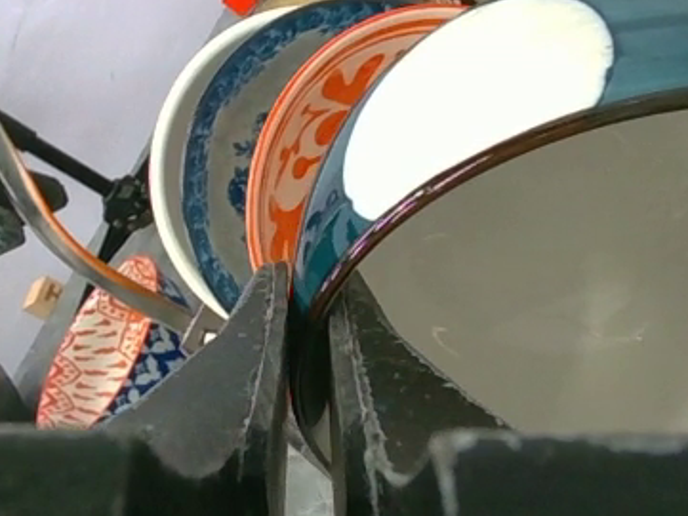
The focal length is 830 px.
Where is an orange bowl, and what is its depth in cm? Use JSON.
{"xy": [338, 73], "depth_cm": 22.1}
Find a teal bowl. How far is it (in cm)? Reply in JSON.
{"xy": [675, 216], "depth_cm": 16.5}
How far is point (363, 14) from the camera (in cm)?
26.2
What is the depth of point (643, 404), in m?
0.175
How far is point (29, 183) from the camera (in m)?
0.302
